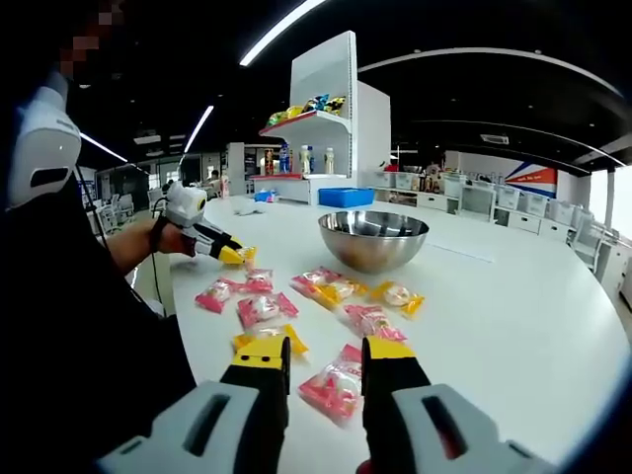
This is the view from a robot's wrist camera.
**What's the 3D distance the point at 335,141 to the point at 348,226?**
About 41.0 in

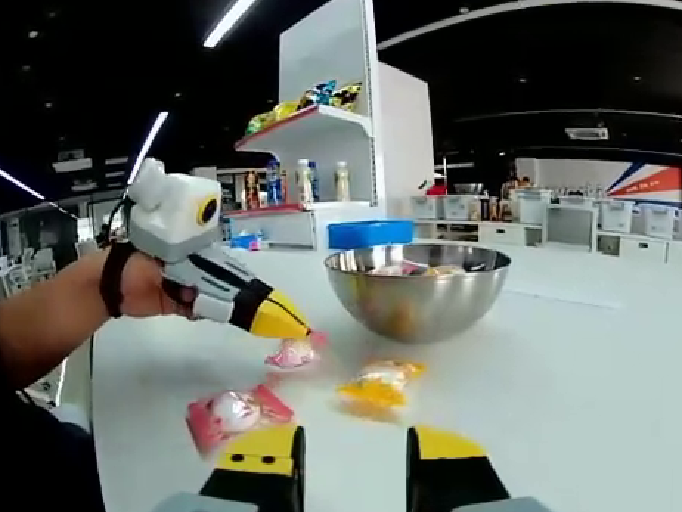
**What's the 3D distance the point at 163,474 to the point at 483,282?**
About 11.1 in

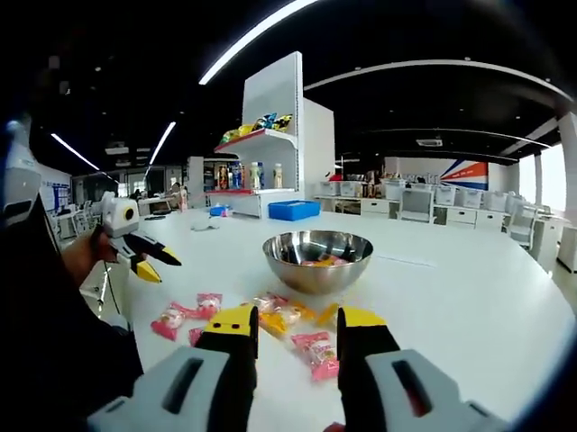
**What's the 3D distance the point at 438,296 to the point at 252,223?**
About 34.5 in

